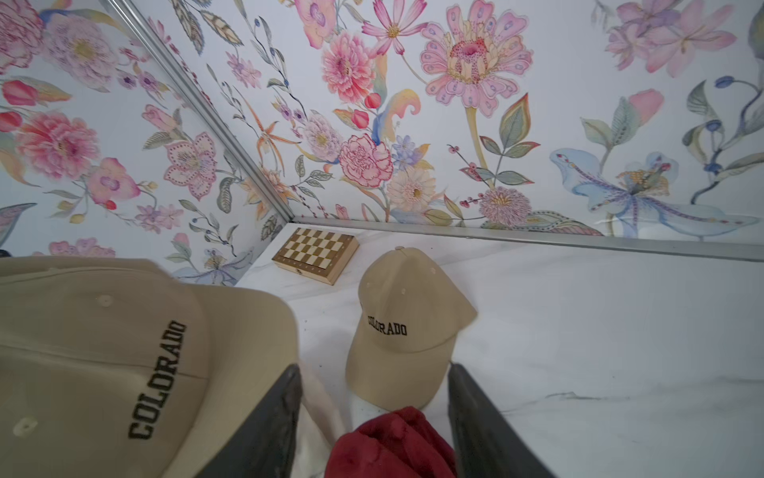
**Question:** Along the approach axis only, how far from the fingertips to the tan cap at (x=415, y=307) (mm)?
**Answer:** 252 mm.

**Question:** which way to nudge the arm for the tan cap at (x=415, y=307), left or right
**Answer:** Right.

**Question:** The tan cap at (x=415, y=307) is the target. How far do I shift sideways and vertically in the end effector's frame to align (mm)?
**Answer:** 61 mm right, 193 mm down.

